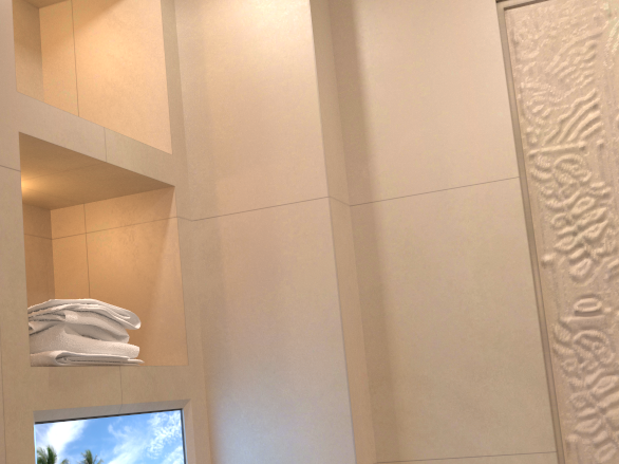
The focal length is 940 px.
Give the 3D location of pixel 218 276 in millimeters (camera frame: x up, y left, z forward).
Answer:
(-111, 228, 2326)

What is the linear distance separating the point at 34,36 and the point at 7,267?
1.04 m

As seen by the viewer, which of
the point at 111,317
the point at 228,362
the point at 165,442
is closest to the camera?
the point at 111,317

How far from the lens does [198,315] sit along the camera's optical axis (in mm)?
2326

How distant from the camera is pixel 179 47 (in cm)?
245

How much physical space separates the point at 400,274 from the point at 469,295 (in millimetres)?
177

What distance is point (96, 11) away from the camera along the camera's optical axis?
2468 millimetres

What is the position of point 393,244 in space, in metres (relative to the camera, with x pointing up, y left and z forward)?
(-0.03, -0.21, 2.33)

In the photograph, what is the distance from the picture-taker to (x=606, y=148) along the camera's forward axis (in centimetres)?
221

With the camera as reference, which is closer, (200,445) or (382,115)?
(200,445)

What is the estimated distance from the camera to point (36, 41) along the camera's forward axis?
2.50m

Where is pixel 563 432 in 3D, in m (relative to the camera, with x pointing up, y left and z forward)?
(-0.46, -0.58, 2.16)

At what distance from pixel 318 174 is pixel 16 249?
0.81m

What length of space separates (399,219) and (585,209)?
0.44 m

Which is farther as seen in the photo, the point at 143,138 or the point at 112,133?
the point at 143,138

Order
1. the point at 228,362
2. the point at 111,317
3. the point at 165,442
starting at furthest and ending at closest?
the point at 228,362, the point at 165,442, the point at 111,317

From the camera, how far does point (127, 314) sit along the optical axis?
81.6 inches

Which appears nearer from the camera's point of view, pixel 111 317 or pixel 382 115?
pixel 111 317

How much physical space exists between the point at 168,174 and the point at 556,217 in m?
0.93

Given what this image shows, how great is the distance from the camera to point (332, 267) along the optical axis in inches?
87.4

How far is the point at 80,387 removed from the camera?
1.82m

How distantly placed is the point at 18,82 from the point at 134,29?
33cm

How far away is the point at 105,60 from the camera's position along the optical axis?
2.44 metres
